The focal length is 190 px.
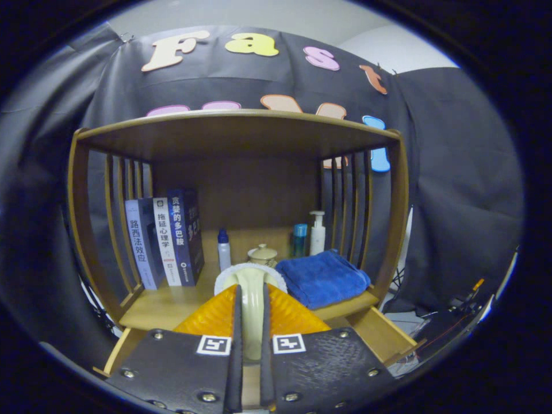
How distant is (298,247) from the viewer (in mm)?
546

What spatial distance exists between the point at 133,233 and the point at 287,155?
0.458m

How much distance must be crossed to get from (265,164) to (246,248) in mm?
313

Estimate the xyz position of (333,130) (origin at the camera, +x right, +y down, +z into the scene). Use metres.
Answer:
(0.095, -0.141, 0.270)

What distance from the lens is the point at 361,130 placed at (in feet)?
0.851

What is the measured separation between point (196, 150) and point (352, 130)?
0.329 meters

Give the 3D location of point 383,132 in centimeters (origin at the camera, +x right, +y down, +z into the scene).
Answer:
(19.1, -14.9, 26.5)

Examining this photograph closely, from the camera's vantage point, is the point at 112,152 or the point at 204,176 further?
the point at 204,176

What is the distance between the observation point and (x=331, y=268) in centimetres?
40.9

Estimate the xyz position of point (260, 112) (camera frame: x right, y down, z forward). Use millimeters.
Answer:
(-16, -137, 211)

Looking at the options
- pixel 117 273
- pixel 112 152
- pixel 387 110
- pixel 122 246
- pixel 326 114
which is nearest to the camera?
pixel 112 152

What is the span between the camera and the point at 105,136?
0.171m

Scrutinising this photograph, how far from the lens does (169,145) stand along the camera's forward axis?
0.996 ft

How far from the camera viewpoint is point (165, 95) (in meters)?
0.476

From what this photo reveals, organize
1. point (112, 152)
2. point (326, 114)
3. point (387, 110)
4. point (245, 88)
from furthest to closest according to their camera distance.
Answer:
point (387, 110)
point (326, 114)
point (245, 88)
point (112, 152)

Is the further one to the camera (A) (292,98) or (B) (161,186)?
(A) (292,98)

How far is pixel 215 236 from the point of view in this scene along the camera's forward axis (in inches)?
21.75

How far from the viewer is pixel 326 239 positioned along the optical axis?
58.8 cm

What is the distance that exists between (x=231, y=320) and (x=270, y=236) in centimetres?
52.7

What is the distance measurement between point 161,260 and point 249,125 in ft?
1.344

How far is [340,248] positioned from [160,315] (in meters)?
0.490

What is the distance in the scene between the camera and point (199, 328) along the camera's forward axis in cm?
6.8
